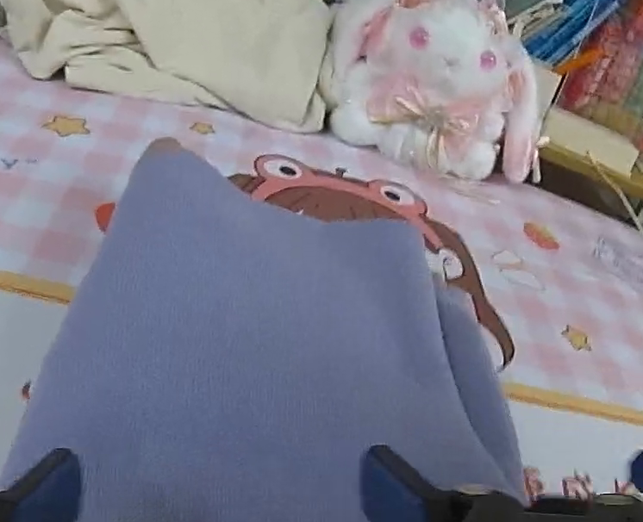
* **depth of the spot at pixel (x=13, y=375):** 25.9cm
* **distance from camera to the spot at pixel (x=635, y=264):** 59.0cm
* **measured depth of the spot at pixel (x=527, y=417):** 35.2cm
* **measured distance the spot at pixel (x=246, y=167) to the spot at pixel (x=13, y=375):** 26.4cm
